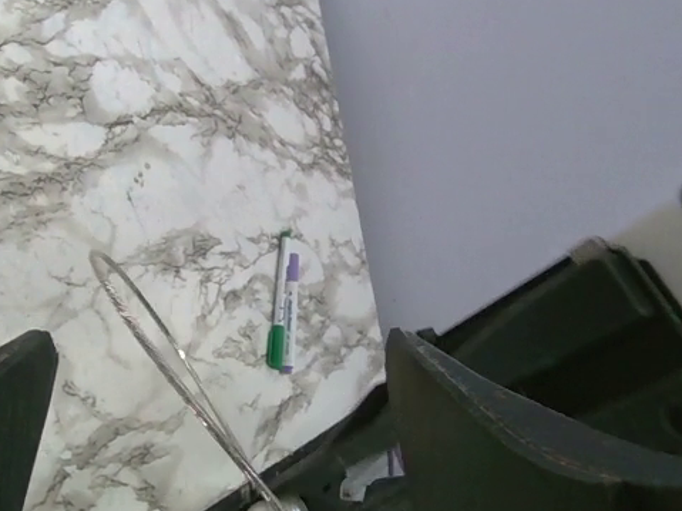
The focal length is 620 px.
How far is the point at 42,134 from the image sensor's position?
384mm

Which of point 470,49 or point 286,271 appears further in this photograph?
point 470,49

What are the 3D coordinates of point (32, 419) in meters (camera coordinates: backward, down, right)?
(-0.123, 0.035, -0.066)

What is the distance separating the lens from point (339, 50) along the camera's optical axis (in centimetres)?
82.8

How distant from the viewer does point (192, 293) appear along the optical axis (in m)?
0.494

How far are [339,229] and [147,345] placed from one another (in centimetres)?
36.0

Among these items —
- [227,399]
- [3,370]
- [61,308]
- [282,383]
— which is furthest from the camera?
[282,383]

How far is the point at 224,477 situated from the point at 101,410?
142mm

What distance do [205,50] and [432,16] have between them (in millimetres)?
328

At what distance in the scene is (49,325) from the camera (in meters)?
0.365

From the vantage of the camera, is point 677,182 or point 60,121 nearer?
point 60,121

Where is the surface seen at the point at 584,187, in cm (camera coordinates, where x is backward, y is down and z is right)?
(-72.0, -7.4, 26.2)

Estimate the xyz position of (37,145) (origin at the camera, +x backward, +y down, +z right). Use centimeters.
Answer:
(-37.9, -7.2, -19.8)

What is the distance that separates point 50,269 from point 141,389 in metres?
0.111

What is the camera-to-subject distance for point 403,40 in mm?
790

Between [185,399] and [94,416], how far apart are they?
7.8 cm

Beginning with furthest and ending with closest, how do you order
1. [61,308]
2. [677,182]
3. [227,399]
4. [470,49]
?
[470,49]
[677,182]
[227,399]
[61,308]

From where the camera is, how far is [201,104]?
1.780ft

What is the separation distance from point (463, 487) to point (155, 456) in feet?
1.241

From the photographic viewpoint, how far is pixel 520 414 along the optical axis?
97mm

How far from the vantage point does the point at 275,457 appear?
1.832ft

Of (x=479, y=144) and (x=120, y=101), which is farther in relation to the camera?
(x=479, y=144)

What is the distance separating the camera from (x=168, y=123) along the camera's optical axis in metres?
0.501
